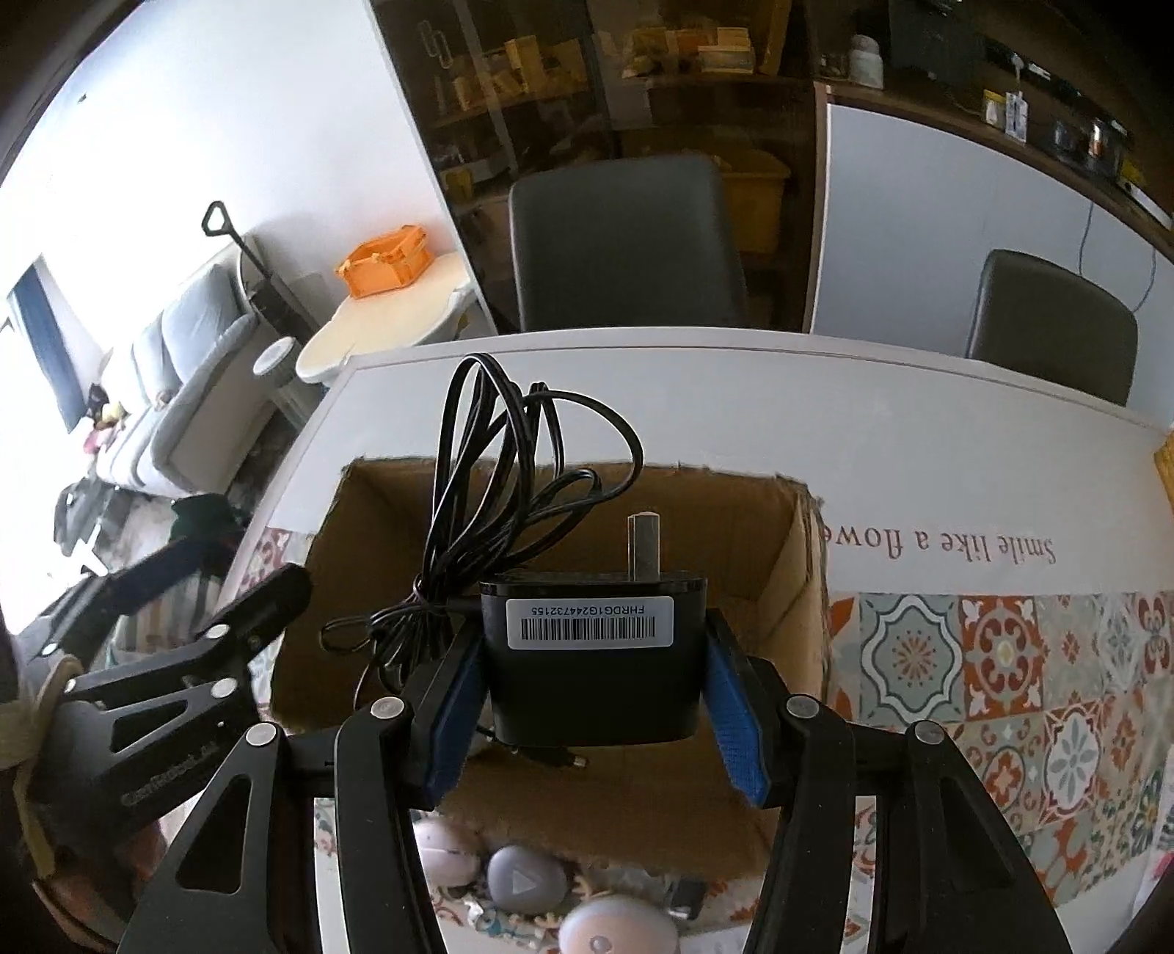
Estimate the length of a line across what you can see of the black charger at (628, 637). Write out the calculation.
True size ≈ 5.1 cm
Endpoints: (485, 647), (706, 633)
Apparent size = sqrt((706 - 485)^2 + (647 - 633)^2) = 221 px
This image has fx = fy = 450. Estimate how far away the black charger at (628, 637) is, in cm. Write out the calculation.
Depth = focal length * true size / apparent size = 450 * 5.1 / 221 = 10.4 cm
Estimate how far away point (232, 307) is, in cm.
137.9
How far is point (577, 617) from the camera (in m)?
0.096
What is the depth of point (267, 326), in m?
1.487
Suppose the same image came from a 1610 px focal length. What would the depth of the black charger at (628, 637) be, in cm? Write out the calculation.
Depth = focal length * true size / apparent size = 1610 * 5.1 / 221 = 37.2 cm
